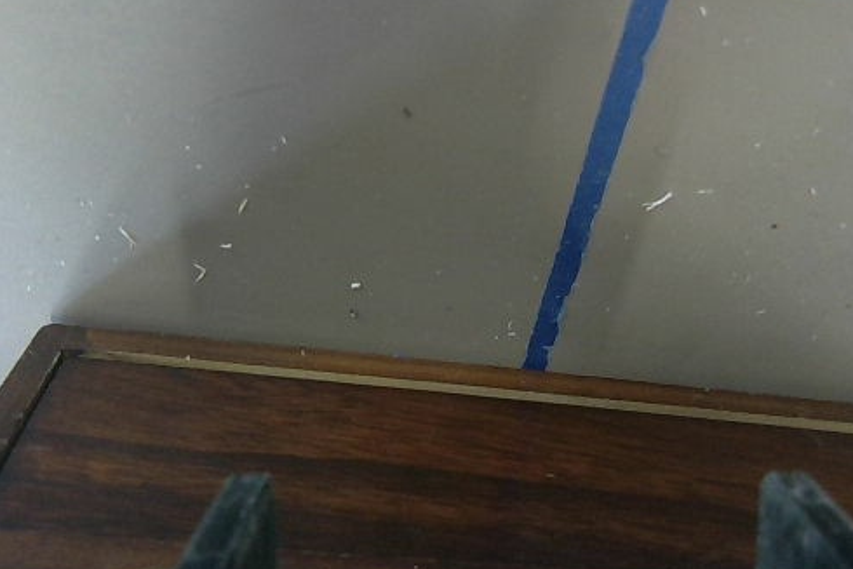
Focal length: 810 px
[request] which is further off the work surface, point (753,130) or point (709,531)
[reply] point (709,531)
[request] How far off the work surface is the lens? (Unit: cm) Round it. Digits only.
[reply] 23
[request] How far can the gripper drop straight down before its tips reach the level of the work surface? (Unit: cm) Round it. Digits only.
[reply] 12
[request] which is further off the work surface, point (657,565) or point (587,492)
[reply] point (657,565)
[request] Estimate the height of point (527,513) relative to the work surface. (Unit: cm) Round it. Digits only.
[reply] 7
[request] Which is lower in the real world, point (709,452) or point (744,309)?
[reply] point (744,309)
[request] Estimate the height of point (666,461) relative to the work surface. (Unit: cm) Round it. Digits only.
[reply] 4
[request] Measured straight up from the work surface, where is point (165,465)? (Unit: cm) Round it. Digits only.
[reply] 6
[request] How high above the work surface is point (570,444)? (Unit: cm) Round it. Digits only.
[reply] 3
